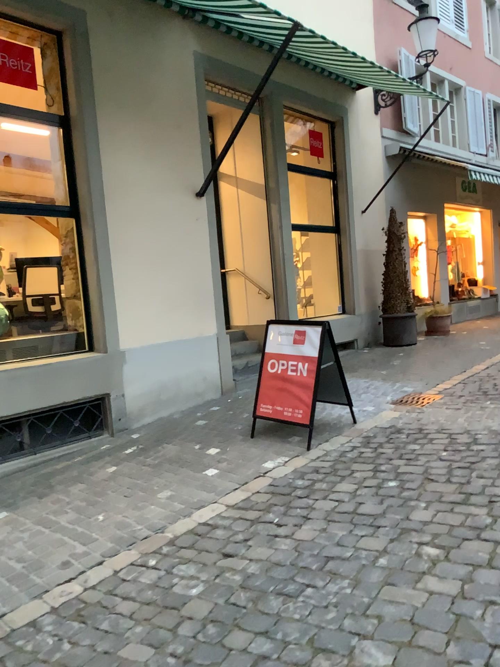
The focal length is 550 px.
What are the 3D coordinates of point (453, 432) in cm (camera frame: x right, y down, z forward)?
(159, 83, 430)

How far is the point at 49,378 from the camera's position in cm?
482

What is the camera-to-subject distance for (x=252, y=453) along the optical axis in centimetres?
445

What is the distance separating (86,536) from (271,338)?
2.26 m

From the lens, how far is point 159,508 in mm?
3590

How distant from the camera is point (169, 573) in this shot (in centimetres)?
277

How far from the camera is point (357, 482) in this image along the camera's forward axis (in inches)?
142

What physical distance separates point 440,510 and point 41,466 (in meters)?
3.11

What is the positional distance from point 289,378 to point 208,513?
1565 mm

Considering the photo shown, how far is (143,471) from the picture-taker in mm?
4230

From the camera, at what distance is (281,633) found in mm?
2152

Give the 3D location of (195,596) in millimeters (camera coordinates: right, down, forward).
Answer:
(-245, 1236, 2520)

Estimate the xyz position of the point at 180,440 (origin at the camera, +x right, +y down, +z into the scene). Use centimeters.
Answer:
(-61, 100, 486)

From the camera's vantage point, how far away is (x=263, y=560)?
275 centimetres

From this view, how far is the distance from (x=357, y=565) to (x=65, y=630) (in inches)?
52.6

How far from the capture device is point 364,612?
86.7 inches
